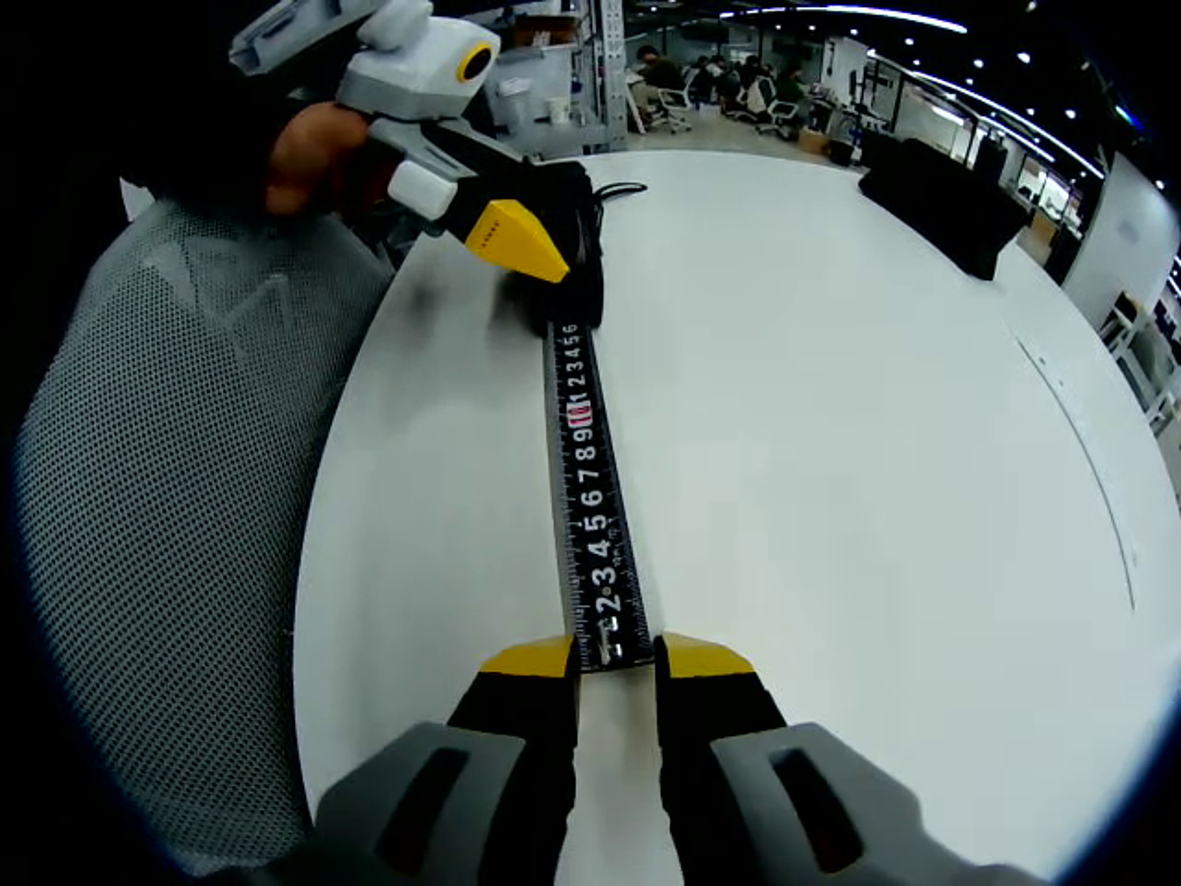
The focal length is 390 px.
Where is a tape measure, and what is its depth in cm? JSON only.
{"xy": [596, 562], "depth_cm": 12.7}
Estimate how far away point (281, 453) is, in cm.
17.4
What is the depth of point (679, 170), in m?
0.38
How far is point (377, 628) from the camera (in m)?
0.13
